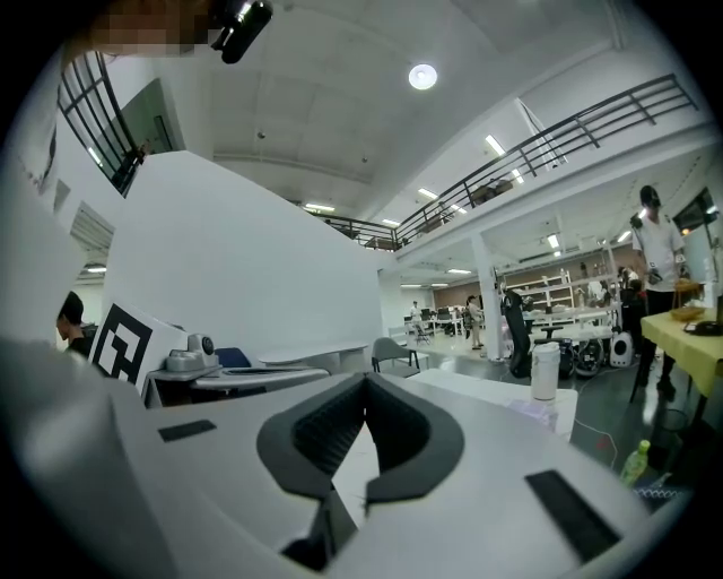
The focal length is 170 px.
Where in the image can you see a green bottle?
(636, 460)

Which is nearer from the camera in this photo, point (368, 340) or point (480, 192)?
point (368, 340)

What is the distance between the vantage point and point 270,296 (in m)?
1.781

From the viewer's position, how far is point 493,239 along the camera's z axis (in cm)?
308.6

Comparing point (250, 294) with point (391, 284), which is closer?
point (250, 294)

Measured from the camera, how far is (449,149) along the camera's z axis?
3926 millimetres

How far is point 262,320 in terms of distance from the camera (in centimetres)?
169.5

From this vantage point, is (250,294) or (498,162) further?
(498,162)

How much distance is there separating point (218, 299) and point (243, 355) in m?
0.652

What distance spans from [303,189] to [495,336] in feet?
23.647

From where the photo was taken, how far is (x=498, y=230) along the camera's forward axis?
104.18 inches

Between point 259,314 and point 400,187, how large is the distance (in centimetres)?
524.8

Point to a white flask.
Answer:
(546, 370)

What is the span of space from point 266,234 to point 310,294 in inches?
36.17

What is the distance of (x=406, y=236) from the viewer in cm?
523.1

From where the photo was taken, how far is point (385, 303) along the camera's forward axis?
5.560 m

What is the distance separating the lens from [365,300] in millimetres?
2493

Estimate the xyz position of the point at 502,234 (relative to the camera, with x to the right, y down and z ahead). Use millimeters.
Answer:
(2838, -1122, 2868)

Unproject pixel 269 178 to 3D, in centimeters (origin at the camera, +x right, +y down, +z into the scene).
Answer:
(-329.0, -384.6, 485.2)
